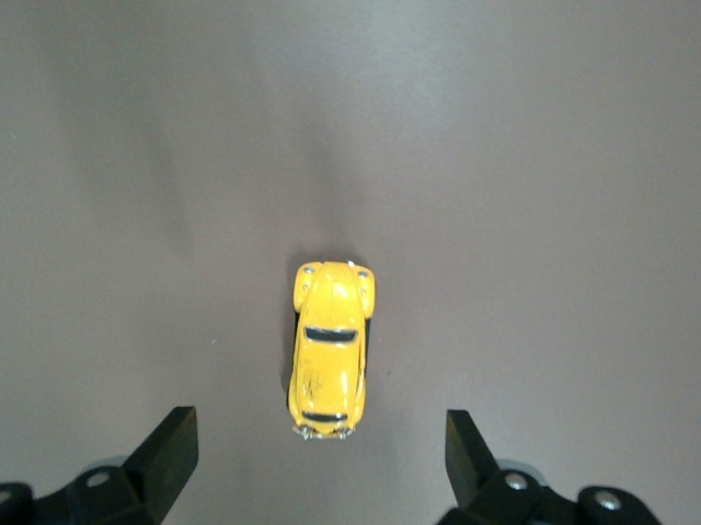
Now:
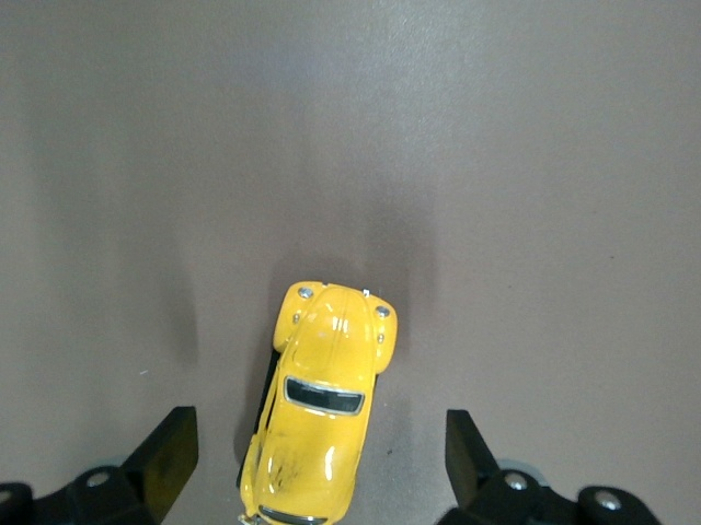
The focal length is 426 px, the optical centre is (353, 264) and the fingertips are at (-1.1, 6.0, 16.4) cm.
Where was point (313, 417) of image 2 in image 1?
[326, 348]
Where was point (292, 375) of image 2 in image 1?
[308, 324]
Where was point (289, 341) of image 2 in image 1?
[303, 303]
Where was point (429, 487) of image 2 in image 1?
[422, 394]
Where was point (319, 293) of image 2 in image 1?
[318, 269]
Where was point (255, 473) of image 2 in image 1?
[296, 393]
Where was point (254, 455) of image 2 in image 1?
[293, 383]
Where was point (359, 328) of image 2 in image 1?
[348, 287]
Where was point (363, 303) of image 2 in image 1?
[349, 271]
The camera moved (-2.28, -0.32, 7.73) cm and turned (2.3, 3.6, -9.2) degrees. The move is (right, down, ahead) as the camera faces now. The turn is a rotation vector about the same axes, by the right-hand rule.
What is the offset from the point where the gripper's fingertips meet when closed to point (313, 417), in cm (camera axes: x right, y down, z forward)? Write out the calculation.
Match in image 1: (326, 348)
Lens distortion: small
Corrected for the turn = (326, 348) rotated by (-2.3, -3.6, 9.2) degrees = (284, 359)
Disparity in y = 359 - 417 = -58 px
Pixels from centre = 359 - 264 = 95 px
Depth = (focal length * move down - pixels from centre * move ahead) / disparity = (426 * (-0.32) - 95 * 7.73) / (-58) = (-136.32 - 734.35) / (-58) = -870.67 / (-58) = 15.0 cm
Right of the camera = (x - centre x) * depth / focal length = (313 - 353) * 15.0 / 426 = -1.4 cm
Down from the camera = (y - centre y) * depth / focal length = (417 - 264) * 15.0 / 426 = 5.4 cm
Offset = (right, down, depth) - fingertips = (-1.4, 5.4, 15.0) - (-1.1, 6.0, 16.4) = (-0.3, -0.6, -1.4) cm
Would closing now pinch that exact spot? yes
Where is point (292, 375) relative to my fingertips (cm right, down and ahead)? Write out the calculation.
Match in image 1: (308, 324)
Lens distortion: small
Corrected for the turn = (308, 324) rotated by (-2.3, -3.6, 9.2) degrees = (270, 332)
Disparity in y = 332 - 375 = -43 px
Pixels from centre = 332 - 264 = 68 px
Depth = (focal length * move down - pixels from centre * move ahead) / disparity = (426 * (-0.32) - 68 * 7.73) / (-43) = (-136.32 - 525.64) / (-43) = -661.96 / (-43) = 15.4 cm
Right of the camera = (x - centre x) * depth / focal length = (292 - 353) * 15.4 / 426 = -2.2 cm
Down from the camera = (y - centre y) * depth / focal length = (375 - 264) * 15.4 / 426 = 4.0 cm
Offset = (right, down, depth) - fingertips = (-2.2, 4.0, 15.4) - (-1.1, 6.0, 16.4) = (-1.1, -2.0, -1.0) cm
Would closing now pinch that exact spot? no
